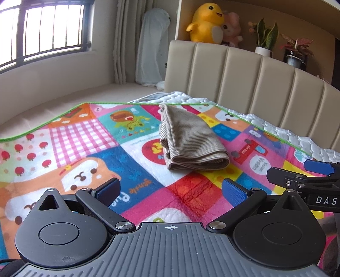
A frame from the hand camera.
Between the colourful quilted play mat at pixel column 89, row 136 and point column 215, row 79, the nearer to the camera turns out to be the colourful quilted play mat at pixel column 89, row 136.
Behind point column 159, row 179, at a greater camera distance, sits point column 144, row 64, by 108.2 centimetres.
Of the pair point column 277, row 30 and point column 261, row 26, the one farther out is point column 261, row 26.
